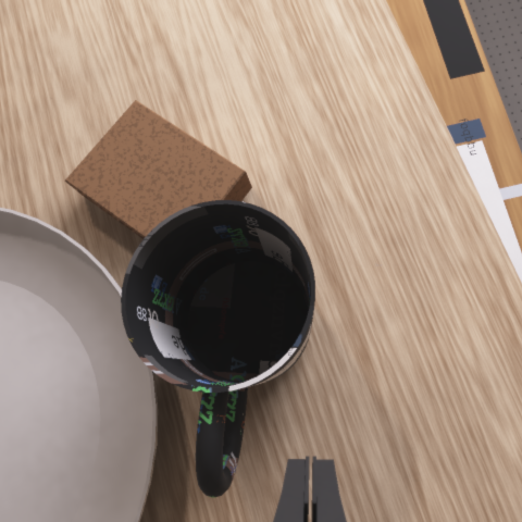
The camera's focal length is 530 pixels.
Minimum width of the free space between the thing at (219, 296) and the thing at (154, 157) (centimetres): 1
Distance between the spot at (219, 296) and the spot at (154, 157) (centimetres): 8
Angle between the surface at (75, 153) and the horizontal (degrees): 0
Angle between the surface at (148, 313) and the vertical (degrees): 5
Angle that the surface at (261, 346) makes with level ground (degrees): 0
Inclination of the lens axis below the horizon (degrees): 72
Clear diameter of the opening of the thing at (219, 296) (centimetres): 7
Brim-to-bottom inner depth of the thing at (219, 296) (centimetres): 6
